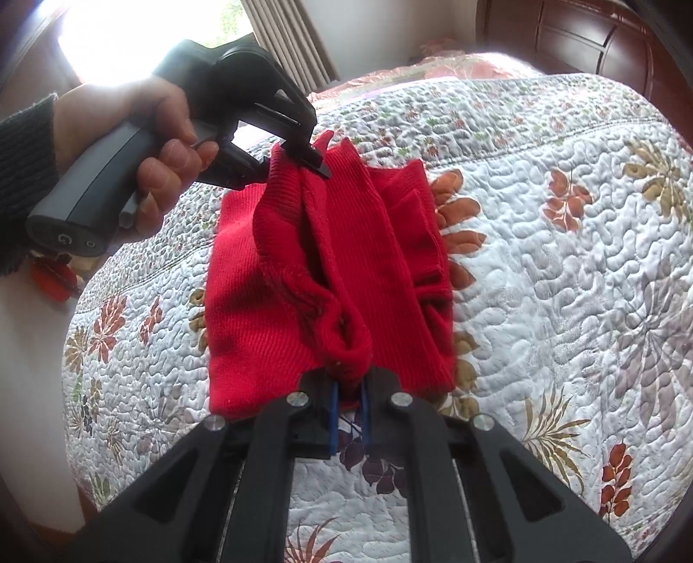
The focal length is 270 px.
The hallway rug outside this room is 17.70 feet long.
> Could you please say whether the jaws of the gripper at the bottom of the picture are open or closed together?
They are closed together, or very nearly so, at their tips.
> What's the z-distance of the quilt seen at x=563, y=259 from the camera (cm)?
17.3 cm
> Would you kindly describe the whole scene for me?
A hand on the left holds a dark gripping tool that is pinching a piece of red ribbed fabric on a bed. The bed is covered with a pale quilt patterned with leaves and flowers, and the jaws of another gripper reach in from the bottom. A bright window and a dark brown headboard are in the background.
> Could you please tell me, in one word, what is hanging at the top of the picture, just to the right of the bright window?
Curtain
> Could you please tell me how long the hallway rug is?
The hallway rug is 17.70 feet long.
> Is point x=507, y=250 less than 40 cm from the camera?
yes
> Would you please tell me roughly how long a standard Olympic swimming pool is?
About 50 metres
